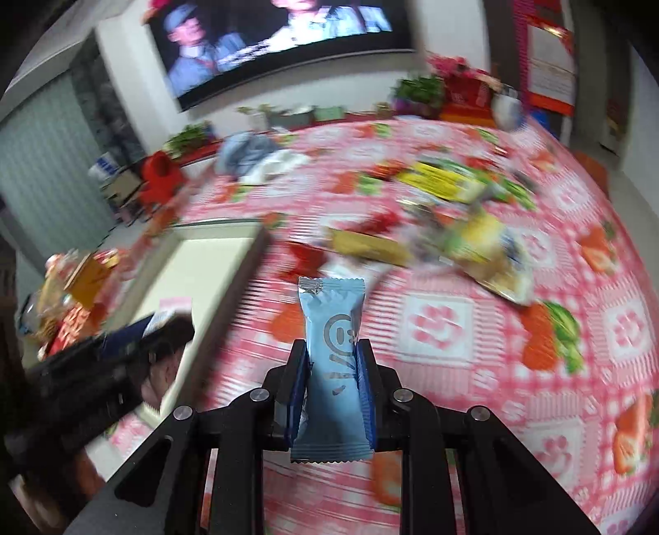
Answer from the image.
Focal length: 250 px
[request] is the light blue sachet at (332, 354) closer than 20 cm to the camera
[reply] yes
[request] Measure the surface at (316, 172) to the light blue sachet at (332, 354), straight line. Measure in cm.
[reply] 40.7 cm
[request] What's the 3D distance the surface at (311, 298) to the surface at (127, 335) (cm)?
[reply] 13.6 cm
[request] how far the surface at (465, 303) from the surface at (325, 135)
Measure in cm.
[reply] 53.5 cm
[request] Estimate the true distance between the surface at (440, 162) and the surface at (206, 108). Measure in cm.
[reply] 211.8 cm
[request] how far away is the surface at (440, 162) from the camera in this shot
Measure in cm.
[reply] 37.2 cm
